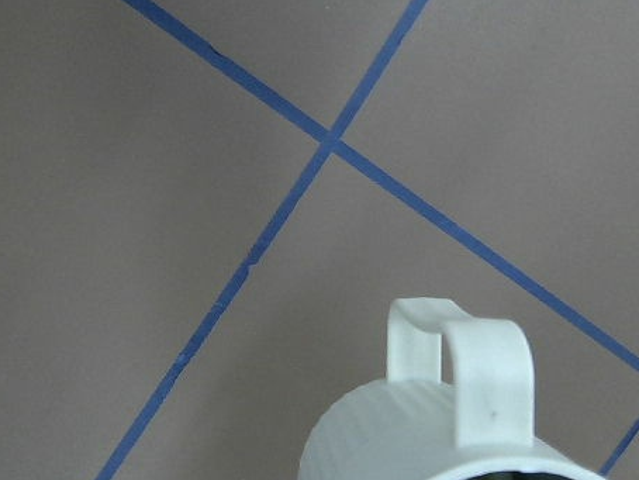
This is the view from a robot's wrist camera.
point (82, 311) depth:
42.7 centimeters
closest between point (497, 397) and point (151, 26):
point (497, 397)
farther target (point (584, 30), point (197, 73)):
point (584, 30)
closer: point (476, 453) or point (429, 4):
point (476, 453)
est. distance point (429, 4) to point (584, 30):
12.4 centimeters
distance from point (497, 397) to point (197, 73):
31.1 centimeters
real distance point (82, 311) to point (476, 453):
32.8 centimeters
